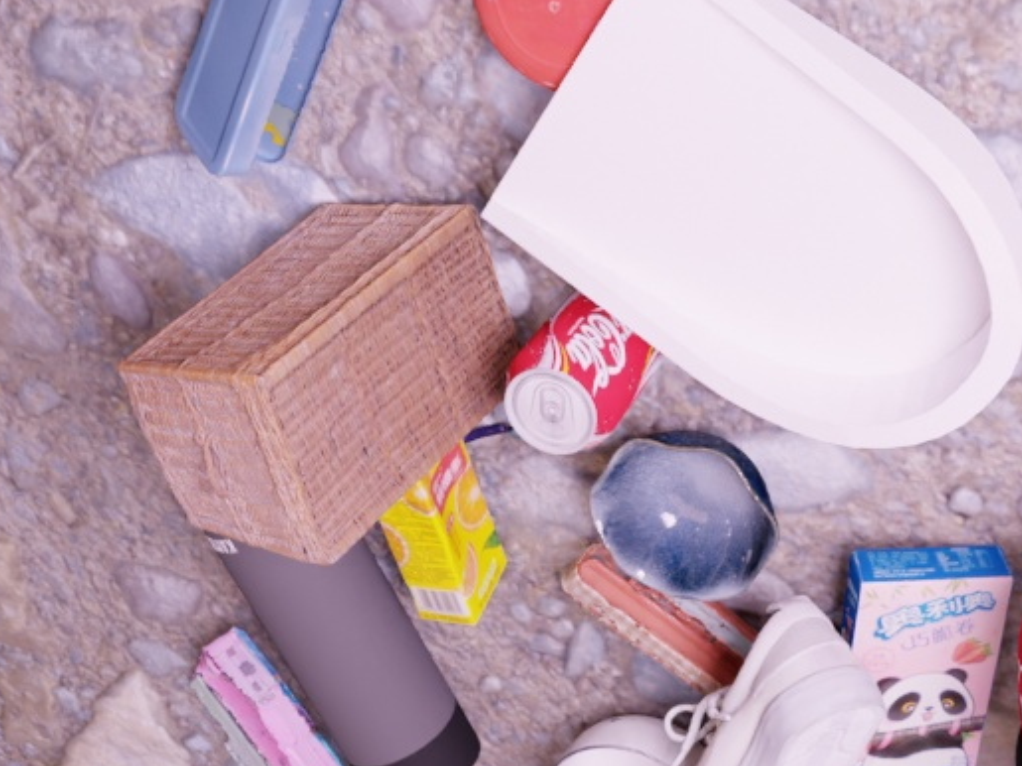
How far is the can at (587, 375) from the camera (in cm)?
97.6
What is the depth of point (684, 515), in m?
1.01
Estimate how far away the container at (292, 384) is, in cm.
98.1
